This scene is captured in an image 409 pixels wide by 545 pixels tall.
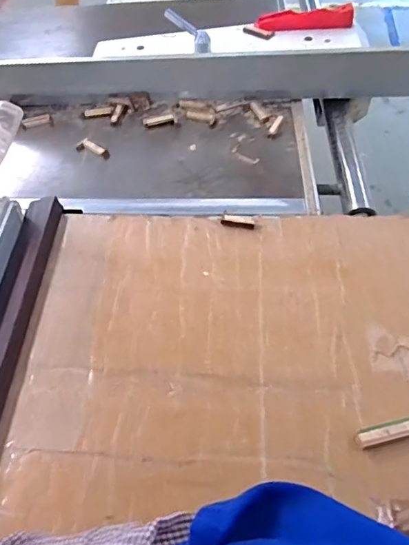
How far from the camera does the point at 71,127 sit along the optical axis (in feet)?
2.928

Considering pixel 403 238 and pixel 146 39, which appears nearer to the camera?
pixel 403 238

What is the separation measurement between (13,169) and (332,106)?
626 mm

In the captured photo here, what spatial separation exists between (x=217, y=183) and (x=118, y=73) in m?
0.334

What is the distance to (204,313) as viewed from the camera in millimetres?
644

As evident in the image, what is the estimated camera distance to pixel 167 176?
0.793m

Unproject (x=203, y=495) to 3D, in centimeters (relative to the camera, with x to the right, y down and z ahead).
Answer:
(-0.4, 22.6, 52.3)

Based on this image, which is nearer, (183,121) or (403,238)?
(403,238)

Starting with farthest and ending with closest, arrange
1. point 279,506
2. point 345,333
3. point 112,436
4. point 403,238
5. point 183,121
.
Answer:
point 183,121
point 403,238
point 345,333
point 112,436
point 279,506

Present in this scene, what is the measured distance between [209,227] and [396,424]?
347 mm

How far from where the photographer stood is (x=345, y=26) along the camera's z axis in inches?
37.18

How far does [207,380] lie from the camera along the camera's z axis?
0.591 m

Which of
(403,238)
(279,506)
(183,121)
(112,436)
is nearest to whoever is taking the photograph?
(279,506)

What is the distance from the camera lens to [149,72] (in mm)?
911

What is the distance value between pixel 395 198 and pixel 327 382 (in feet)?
5.552

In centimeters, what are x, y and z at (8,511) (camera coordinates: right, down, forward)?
(-20.4, 24.6, 51.0)

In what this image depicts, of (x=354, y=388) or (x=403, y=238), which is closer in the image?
(x=354, y=388)

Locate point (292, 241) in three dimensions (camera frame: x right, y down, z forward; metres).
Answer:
(0.122, -0.047, 0.711)

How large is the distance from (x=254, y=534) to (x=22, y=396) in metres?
0.367

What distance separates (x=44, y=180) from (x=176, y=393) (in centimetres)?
45.7

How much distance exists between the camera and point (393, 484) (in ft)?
1.747

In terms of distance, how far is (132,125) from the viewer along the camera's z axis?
882 mm

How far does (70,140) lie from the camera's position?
0.878 meters
